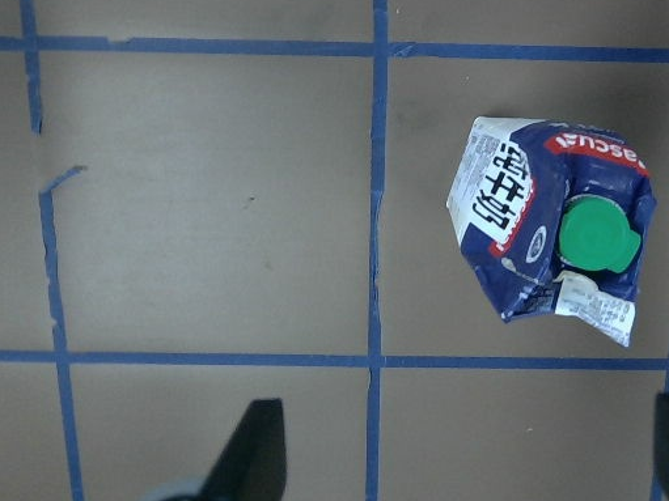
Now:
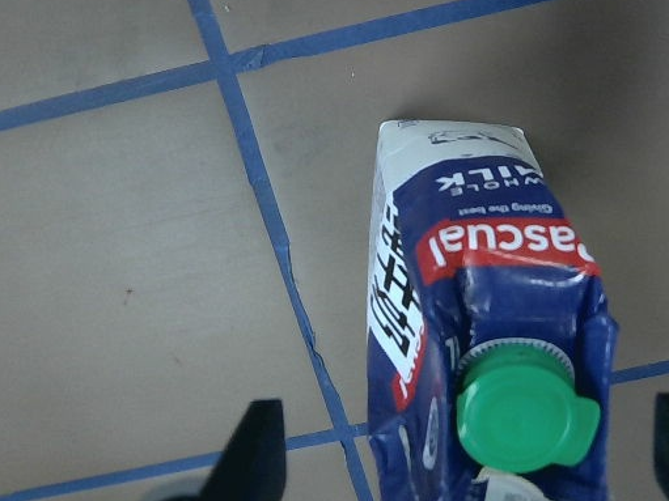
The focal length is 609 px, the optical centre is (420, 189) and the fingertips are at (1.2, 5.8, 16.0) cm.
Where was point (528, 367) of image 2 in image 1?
[608, 205]
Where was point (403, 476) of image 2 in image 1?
[507, 279]
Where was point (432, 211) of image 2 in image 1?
[553, 131]
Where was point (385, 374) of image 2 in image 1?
[482, 245]
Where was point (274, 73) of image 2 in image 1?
[414, 63]
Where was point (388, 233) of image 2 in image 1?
[500, 159]
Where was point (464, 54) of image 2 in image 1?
[545, 83]
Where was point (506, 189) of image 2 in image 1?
[596, 131]
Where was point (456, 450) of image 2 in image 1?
[555, 248]
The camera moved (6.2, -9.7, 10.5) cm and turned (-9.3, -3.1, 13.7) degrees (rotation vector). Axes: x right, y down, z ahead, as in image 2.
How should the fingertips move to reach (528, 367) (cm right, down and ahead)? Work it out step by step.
In image 1: (608, 205)
Lens distortion: small
With the camera's turn undone = (608, 205) rotated by (9.3, 3.1, -13.7) degrees = (634, 55)
Disparity in y = 55 - 367 = -312 px
Pixels from centre = 55 - 189 = -134 px
Depth = (focal length × move down - pixels from centre × move ahead) / disparity = (609 × (-9.7) - (-134) × 10.5) / (-312) = (-5907.3 - (-1407)) / (-312) = -4500.3 / (-312) = 14.4 cm
Right of the camera = (x - centre x) × depth / focal length = (528 - 420) × 14.4 / 609 = 2.6 cm
Down from the camera = (y - centre y) × depth / focal length = (367 - 189) × 14.4 / 609 = 4.2 cm
Offset = (right, down, depth) - fingertips = (2.6, 4.2, 14.4) - (1.2, 5.8, 16.0) = (1.4, -1.6, -1.6) cm
Would the fingertips close on that exact spot? maybe
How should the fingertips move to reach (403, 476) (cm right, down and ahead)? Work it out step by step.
In image 1: (507, 279)
Lens distortion: small
With the camera's turn undone = (507, 279) rotated by (9.3, 3.1, -13.7) degrees = (547, 154)
Disparity in y = 154 - 476 = -322 px
Pixels from centre = 154 - 189 = -35 px
Depth = (focal length × move down - pixels from centre × move ahead) / disparity = (609 × (-9.7) - (-35) × 10.5) / (-322) = (-5907.3 - (-367.5)) / (-322) = -5539.8 / (-322) = 17.2 cm
Right of the camera = (x - centre x) × depth / focal length = (403 - 420) × 17.2 / 609 = -0.5 cm
Down from the camera = (y - centre y) × depth / focal length = (476 - 189) × 17.2 / 609 = 8.1 cm
Offset = (right, down, depth) - fingertips = (-0.5, 8.1, 17.2) - (1.2, 5.8, 16.0) = (-1.7, 2.3, 1.2) cm
Would the fingertips close on that exact spot? no
